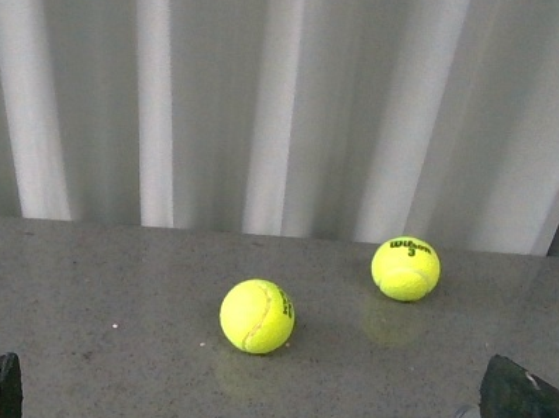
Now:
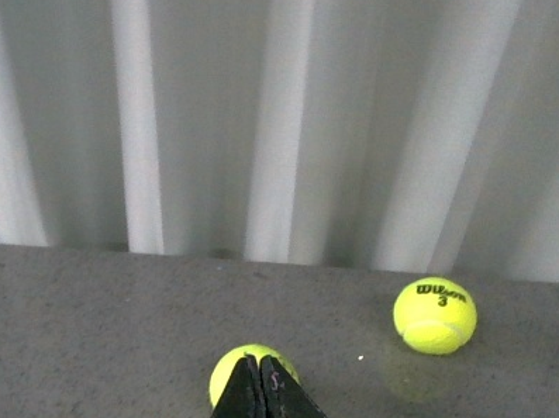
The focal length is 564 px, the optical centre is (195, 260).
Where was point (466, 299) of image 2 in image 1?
[431, 251]
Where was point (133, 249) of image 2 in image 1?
[145, 223]
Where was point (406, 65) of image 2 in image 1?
[378, 62]
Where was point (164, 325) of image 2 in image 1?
[176, 279]
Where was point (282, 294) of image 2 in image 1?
[276, 259]
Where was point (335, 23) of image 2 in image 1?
[320, 25]
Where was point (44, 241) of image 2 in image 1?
[67, 216]
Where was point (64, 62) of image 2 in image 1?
[93, 57]
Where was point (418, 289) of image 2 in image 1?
[391, 244]
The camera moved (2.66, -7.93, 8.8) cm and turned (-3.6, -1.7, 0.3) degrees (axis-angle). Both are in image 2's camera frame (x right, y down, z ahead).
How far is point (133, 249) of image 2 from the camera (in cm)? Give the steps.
Same point in image 1: (145, 223)
Lens distortion: small
Without the rotation = (145, 223) rotated by (3.6, 1.7, -0.3) degrees = (161, 188)
Parallax in y = 188 - 249 = -61 px
Pixels from centre = 188 - 260 = -72 px
Depth = (focal length · move down - pixels from centre · move ahead) / parallax = (564 · (-7.93) - (-72) · 8.8) / (-61) = (-4472.52 - (-633.6)) / (-61) = -3838.92 / (-61) = 62.9 cm
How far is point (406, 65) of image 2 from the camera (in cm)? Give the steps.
Same point in image 1: (378, 62)
Lens distortion: small
Without the rotation = (378, 62) rotated by (3.6, 1.7, -0.3) degrees = (400, 18)
Parallax in y = 18 - 65 = -47 px
Pixels from centre = 18 - 260 = -242 px
Depth = (focal length · move down - pixels from centre · move ahead) / parallax = (564 · (-7.93) - (-242) · 8.8) / (-47) = (-4472.52 - (-2129.6)) / (-47) = -2342.92 / (-47) = 49.8 cm
